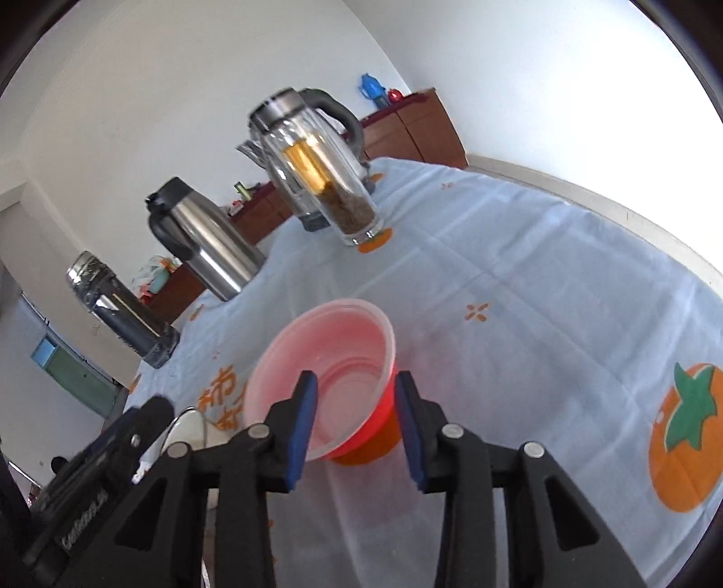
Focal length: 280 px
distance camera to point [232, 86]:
163.0 centimetres
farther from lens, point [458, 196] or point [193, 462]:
Point [458, 196]
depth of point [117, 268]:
219.2 centimetres
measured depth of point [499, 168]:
171.7 centimetres
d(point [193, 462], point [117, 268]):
335.7 centimetres
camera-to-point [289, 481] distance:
6.4 centimetres
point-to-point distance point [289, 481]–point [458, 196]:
33.7 centimetres
